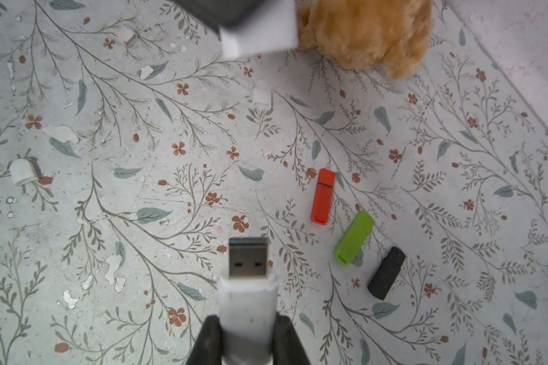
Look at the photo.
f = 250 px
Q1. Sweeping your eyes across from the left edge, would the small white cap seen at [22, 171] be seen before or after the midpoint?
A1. Before.

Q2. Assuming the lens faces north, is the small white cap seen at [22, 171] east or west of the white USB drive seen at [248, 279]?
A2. West.

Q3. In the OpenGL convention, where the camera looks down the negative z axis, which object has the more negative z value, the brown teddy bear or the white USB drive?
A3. The brown teddy bear.

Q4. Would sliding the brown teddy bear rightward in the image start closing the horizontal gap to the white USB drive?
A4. No.

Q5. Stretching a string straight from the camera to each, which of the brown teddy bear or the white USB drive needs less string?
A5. The white USB drive.

